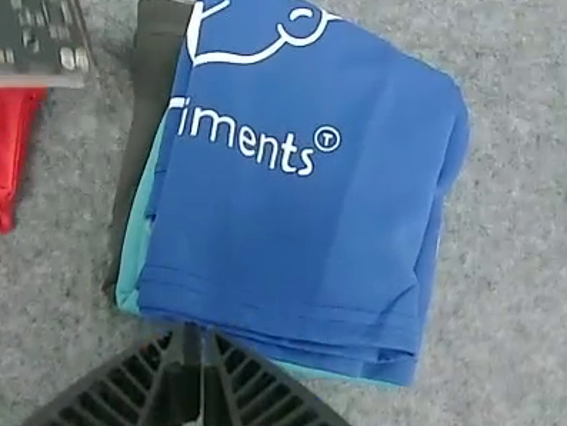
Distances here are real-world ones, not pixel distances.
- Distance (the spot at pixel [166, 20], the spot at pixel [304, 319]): 168 mm.
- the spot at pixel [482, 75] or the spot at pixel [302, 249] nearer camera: The spot at pixel [302, 249].
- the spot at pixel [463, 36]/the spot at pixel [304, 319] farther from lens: The spot at pixel [463, 36].
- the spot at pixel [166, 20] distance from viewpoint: 332 mm.
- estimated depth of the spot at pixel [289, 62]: 299 mm.
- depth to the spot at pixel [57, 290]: 289 mm.
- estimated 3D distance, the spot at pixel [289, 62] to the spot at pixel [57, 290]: 149 mm.
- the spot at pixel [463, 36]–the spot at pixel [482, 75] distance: 29 mm.
